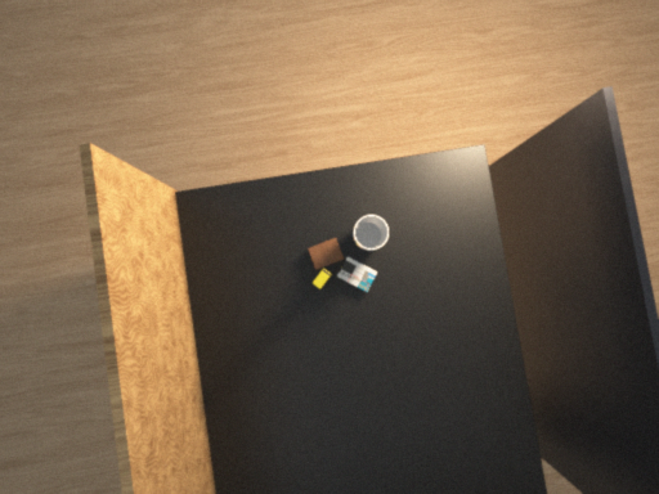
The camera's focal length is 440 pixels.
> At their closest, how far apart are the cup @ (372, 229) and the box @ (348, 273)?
4 centimeters.
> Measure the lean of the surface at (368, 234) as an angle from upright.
90 deg.
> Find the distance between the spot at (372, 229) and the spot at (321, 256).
16 centimeters.
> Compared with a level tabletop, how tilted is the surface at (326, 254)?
0 deg.
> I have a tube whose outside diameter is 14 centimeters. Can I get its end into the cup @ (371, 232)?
No.
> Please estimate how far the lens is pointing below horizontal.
86 deg.
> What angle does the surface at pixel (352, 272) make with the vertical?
90 deg.
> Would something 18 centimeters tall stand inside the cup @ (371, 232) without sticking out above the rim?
No.
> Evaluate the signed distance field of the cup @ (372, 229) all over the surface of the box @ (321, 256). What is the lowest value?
4 centimeters.
